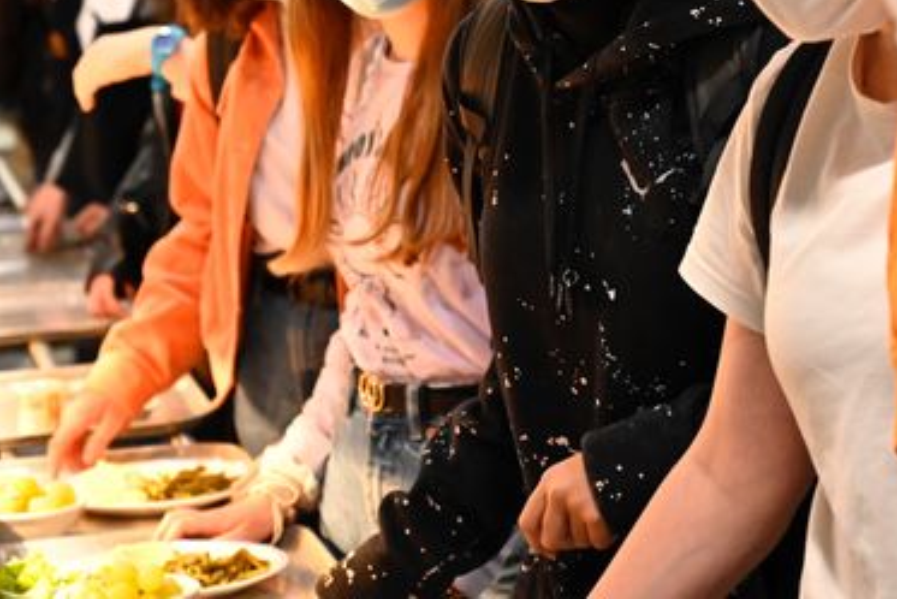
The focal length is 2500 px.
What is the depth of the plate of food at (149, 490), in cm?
344.3
